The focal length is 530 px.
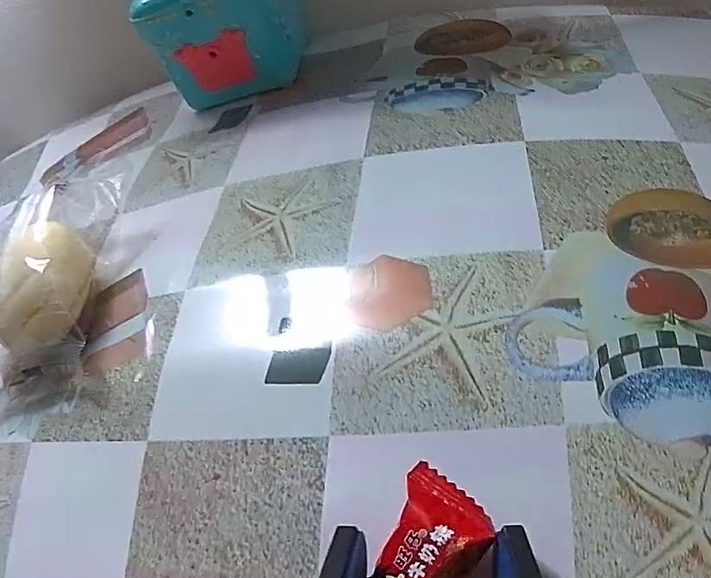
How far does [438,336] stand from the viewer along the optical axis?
0.16 m

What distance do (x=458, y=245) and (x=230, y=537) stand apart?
0.12m

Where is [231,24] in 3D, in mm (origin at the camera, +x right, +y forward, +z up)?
(-68, 254, 143)

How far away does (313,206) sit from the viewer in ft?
0.70

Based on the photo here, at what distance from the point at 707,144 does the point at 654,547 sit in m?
0.17

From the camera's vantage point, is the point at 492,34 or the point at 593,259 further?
the point at 492,34

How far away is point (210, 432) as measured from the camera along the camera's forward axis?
160 mm

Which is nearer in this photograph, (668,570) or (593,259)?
(668,570)

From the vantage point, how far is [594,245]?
0.541 feet

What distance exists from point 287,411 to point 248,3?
0.21m

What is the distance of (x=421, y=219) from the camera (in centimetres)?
19.1

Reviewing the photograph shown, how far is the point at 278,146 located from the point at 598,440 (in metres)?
0.19

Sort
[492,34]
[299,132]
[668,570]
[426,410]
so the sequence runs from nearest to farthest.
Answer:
[668,570] < [426,410] < [299,132] < [492,34]

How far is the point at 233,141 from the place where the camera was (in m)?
0.27

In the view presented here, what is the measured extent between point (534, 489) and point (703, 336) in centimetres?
7.2

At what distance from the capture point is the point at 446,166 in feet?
0.68

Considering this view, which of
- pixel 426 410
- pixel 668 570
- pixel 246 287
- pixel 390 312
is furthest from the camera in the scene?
pixel 246 287

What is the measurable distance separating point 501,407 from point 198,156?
0.682ft

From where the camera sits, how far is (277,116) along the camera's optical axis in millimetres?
271

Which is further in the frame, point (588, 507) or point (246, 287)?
point (246, 287)

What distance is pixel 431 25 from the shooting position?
0.973 feet

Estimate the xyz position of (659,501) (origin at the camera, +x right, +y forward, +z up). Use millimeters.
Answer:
(77, 110, -51)

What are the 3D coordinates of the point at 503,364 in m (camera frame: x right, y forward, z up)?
(0.042, 0.147, -0.021)
